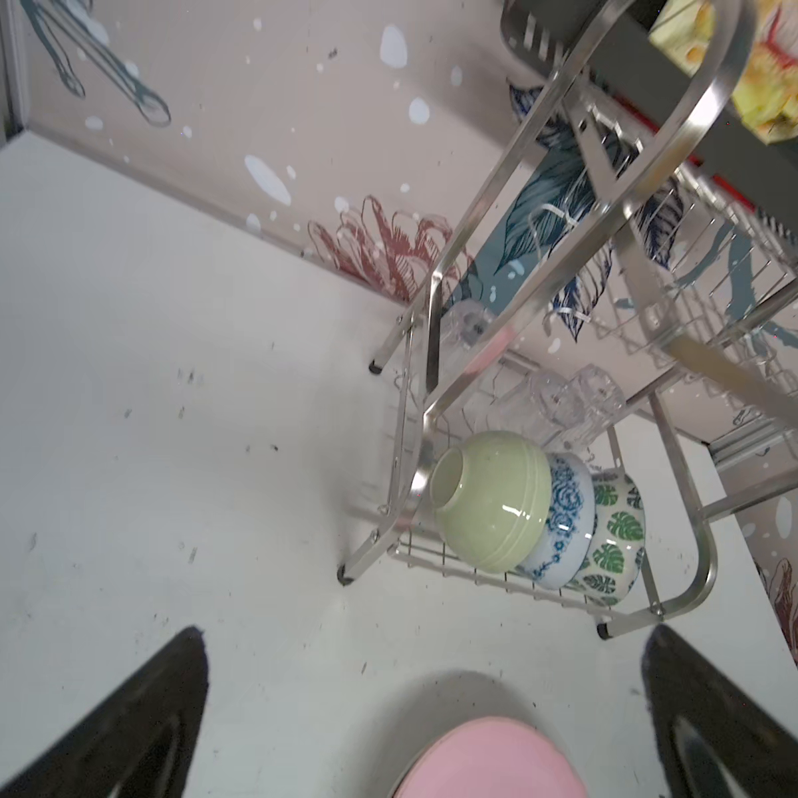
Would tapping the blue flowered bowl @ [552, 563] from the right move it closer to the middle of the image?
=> Yes
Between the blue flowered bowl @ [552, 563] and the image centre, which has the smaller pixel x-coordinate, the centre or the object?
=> The centre
